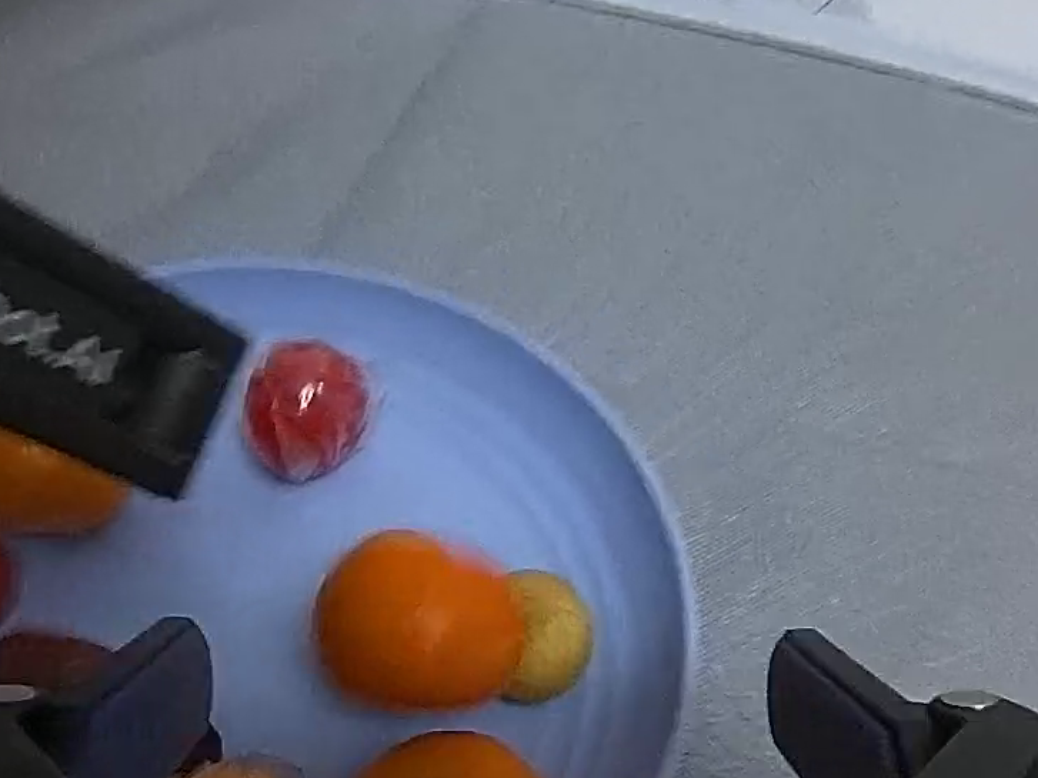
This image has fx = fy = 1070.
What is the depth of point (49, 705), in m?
0.097
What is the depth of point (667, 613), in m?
0.210
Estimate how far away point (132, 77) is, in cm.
37.2
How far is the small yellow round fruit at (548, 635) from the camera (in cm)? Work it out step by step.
Physical span ~ 2.6 cm
Edges: (544, 700), (553, 574)
Span in the image = sqrt((553 - 544)**2 + (700 - 574)**2) = 126 px
Distance from the camera = focal length * physical span / span in the image = 1070 * 2.6 / 126 = 22.1 cm
